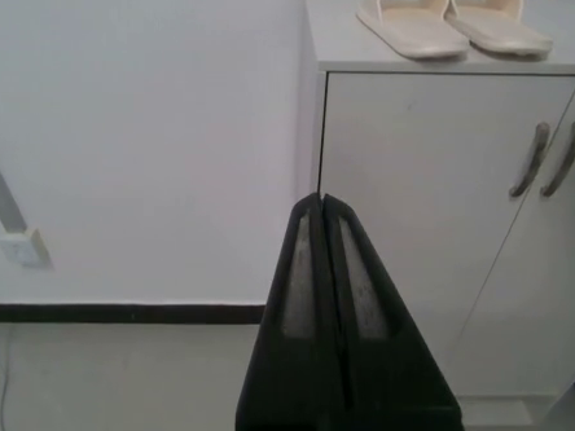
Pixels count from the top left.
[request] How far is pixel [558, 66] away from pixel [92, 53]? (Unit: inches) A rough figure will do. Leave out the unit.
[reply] 22
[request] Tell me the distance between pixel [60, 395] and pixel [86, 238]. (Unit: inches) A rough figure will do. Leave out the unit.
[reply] 12
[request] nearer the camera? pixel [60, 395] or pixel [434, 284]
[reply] pixel [434, 284]
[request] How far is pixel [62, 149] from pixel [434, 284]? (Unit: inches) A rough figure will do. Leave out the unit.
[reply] 23
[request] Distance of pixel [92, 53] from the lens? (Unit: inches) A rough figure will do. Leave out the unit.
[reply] 22
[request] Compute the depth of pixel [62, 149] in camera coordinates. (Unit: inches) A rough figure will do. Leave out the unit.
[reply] 26
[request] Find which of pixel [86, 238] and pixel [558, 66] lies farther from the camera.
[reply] pixel [86, 238]
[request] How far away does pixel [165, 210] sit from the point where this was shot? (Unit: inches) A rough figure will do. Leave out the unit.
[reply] 29
